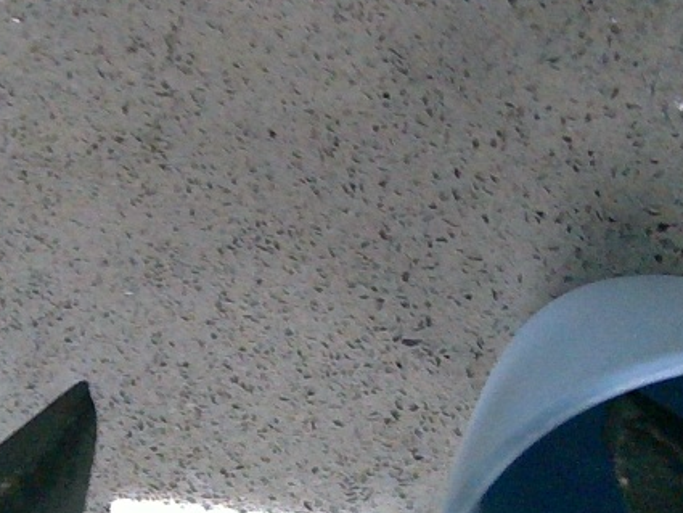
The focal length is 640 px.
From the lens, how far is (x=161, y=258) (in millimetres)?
201

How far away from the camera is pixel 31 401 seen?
0.220m

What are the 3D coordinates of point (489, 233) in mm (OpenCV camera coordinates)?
(39, -6, 175)

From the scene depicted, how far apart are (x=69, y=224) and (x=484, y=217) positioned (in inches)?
5.24

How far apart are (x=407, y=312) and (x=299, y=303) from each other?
32 millimetres

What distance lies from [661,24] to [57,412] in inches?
6.28

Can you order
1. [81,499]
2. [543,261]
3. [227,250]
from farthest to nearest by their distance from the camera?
[227,250], [543,261], [81,499]

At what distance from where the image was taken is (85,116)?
0.667 feet

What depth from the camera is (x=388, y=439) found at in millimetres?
188

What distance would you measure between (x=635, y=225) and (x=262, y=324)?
0.105 metres

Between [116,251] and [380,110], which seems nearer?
[380,110]

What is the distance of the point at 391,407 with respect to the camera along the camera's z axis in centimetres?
18.7

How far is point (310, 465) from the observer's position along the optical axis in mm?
195

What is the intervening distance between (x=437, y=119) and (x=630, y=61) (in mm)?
48

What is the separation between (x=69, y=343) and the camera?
0.699 feet

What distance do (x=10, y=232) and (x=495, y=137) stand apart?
16.3 cm

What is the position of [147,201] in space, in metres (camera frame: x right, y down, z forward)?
(-0.062, -0.017, 0.200)

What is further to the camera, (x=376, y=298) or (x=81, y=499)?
(x=376, y=298)

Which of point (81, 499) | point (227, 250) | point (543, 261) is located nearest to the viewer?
point (81, 499)

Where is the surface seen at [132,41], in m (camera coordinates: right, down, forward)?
(-0.066, -0.068, 0.197)

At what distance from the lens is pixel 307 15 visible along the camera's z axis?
0.600 ft

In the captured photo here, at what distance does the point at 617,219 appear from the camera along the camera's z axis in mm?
167

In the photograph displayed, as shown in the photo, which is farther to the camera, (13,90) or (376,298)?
(13,90)
